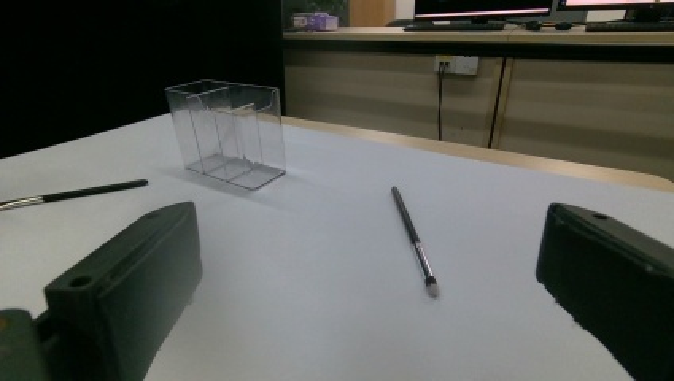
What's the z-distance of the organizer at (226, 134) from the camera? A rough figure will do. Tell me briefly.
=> 14 inches or so.
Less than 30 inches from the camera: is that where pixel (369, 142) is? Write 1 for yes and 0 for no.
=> 1
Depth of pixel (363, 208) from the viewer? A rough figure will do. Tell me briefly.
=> The camera is 13 inches from pixel (363, 208).
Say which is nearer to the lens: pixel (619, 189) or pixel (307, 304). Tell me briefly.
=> Pixel (307, 304) is the nearer one.
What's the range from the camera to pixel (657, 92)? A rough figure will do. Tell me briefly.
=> Its depth is about 45 inches.
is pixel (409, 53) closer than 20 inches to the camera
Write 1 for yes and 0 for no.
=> 0
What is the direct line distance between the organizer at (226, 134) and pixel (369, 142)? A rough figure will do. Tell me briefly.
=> About 9 inches apart.
